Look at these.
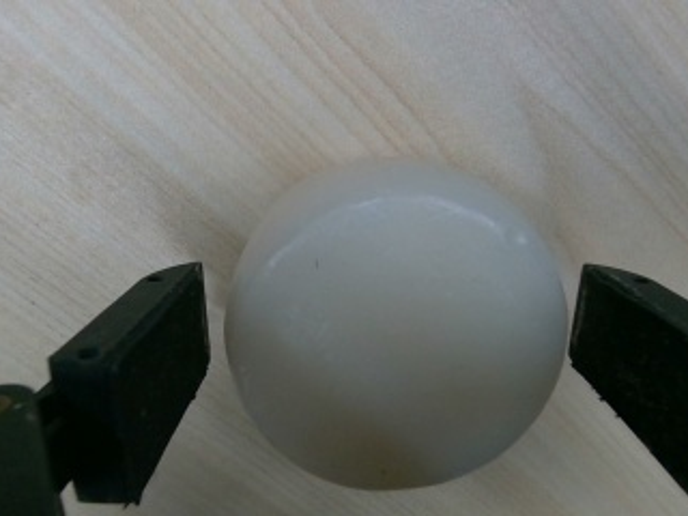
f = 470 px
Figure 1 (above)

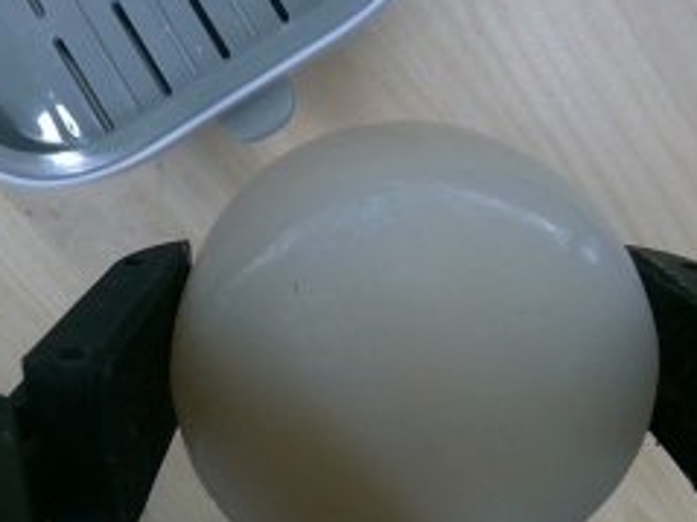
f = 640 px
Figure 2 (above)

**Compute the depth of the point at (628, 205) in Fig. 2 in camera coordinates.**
Roughly 21.6 cm from the viewpoint.

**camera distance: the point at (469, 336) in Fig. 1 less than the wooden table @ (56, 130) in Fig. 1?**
yes

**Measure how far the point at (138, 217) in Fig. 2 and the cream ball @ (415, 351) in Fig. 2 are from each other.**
Approximately 14.6 cm.

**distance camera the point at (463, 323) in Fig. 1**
About 7.9 cm.

